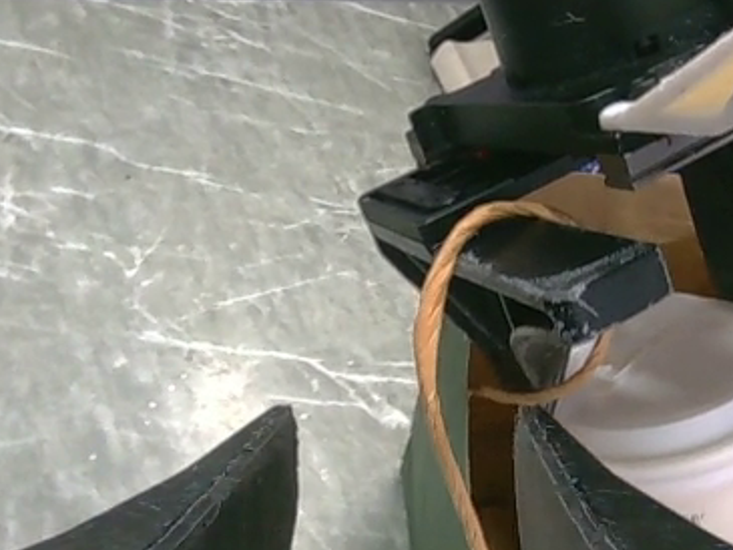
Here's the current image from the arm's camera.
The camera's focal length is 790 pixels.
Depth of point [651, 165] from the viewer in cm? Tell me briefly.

Estimated at 13.9 centimeters.

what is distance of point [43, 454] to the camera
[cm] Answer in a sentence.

It's roughly 44.9 centimeters from the lens.

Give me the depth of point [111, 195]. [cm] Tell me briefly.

Estimated at 55.4 centimeters.

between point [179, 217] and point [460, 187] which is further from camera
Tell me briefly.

Probably point [179, 217].

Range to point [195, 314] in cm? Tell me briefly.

Roughly 51.7 centimeters from the viewpoint.

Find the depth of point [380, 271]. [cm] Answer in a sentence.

The depth is 56.5 centimeters.

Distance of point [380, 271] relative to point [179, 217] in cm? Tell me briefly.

roughly 14.2 centimeters

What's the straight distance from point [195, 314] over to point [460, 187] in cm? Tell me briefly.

Somewhere around 36.1 centimeters.

